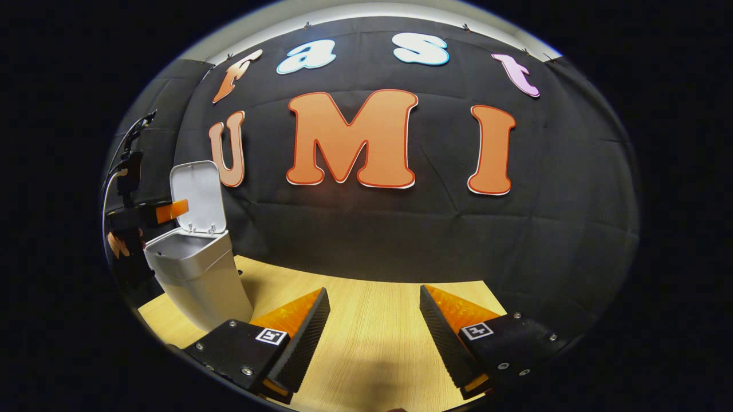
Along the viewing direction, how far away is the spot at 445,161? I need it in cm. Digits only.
41.1
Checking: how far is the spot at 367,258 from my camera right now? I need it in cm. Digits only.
54.3
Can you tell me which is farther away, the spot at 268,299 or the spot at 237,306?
spot at 268,299
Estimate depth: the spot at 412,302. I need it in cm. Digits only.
46.7
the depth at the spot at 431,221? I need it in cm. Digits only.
47.1
